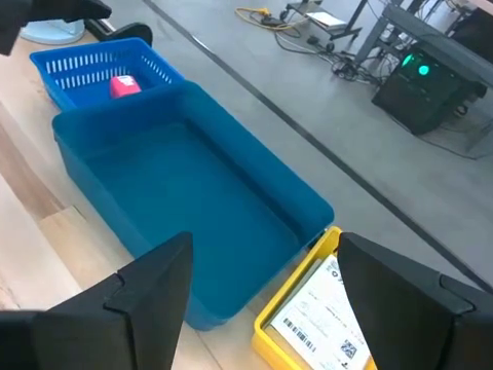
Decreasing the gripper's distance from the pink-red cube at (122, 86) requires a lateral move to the left.
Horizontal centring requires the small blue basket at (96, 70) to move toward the right.
